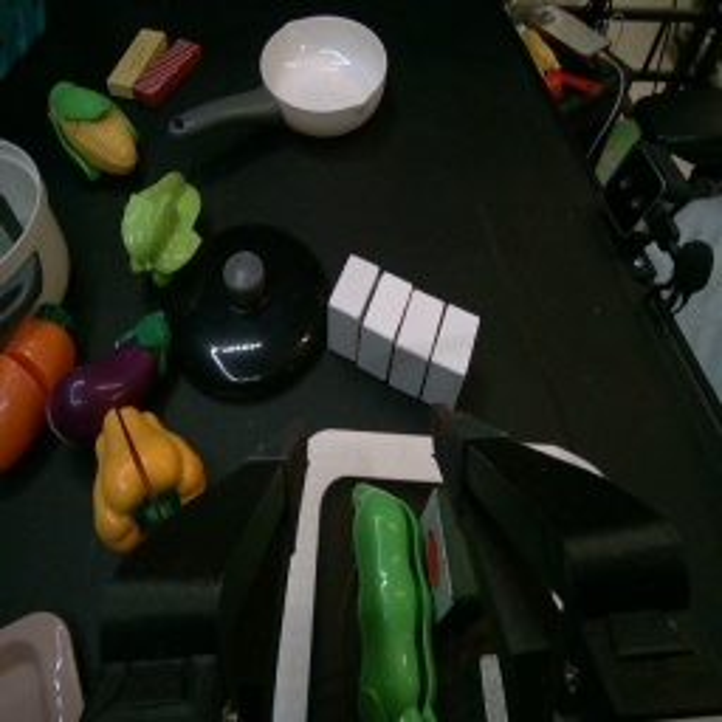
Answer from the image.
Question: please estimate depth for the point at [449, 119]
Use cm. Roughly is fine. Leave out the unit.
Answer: 42

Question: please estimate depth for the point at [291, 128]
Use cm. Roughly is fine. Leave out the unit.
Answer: 39

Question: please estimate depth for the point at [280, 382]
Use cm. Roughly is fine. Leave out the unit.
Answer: 29

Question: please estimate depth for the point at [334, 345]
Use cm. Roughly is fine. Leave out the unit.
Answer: 30

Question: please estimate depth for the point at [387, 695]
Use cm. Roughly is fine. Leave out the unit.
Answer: 18

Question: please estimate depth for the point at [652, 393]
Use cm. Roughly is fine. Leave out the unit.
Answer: 30

